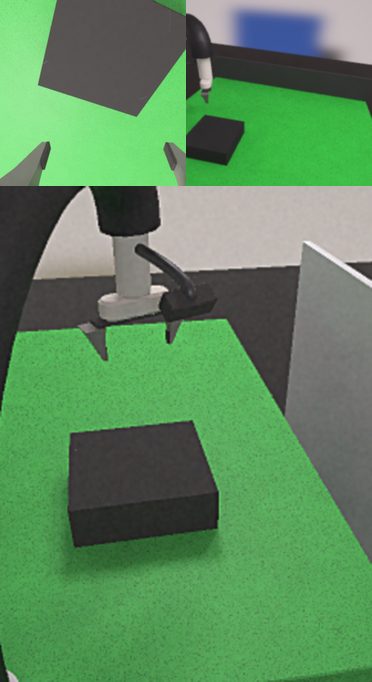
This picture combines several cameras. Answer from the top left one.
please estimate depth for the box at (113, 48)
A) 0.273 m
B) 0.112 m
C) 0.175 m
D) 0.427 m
A

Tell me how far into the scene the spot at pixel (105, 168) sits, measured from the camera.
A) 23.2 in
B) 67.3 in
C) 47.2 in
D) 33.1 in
A

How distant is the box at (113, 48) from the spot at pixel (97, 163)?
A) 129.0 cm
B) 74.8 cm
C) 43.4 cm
C

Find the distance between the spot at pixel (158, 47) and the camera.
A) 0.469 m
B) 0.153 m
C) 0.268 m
C

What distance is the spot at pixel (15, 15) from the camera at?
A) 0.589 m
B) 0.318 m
B

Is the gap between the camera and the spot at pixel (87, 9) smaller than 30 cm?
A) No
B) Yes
B

